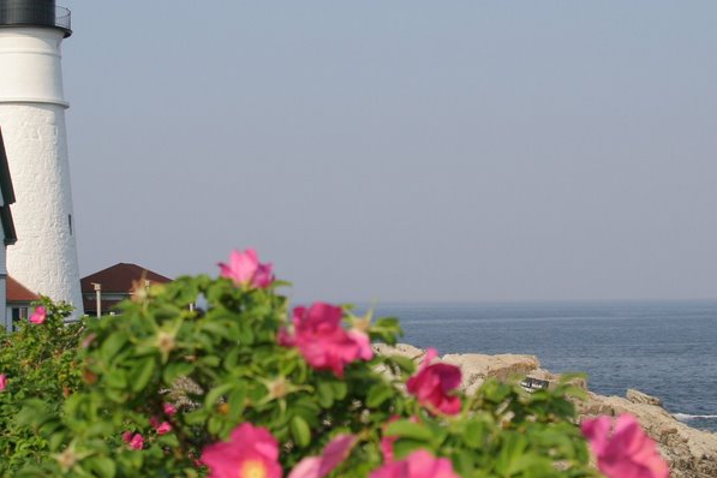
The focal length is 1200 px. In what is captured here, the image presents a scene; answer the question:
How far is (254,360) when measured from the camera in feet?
12.4

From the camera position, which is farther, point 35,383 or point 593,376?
point 593,376

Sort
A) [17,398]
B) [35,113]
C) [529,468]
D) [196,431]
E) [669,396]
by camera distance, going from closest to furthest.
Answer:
[529,468]
[196,431]
[17,398]
[35,113]
[669,396]

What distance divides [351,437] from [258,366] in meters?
0.52

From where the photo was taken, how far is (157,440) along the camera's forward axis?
5.25 metres

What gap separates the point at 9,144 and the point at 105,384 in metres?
33.5

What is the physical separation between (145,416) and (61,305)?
32.5 feet

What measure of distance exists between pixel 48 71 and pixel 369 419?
34.3 metres

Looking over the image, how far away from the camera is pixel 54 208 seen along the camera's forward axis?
36.4 metres

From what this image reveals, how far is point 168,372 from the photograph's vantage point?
12.5 feet

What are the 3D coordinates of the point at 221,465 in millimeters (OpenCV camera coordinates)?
(-409, 677, 3594)

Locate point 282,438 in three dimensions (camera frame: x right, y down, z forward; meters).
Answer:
(-0.23, 0.62, 3.70)

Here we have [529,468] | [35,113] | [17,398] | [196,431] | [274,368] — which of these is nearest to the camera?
[529,468]

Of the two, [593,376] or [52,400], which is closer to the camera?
[52,400]

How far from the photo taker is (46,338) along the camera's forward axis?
13.0 meters

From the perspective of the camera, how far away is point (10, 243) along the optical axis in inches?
1402

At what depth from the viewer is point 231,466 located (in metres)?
3.60

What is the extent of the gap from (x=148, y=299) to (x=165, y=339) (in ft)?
1.17

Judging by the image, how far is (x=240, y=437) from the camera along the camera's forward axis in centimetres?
356

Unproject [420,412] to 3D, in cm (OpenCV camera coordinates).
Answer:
(19, 54, 371)

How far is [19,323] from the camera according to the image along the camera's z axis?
13472 mm

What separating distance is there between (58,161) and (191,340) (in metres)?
33.9

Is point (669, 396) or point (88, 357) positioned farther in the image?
point (669, 396)
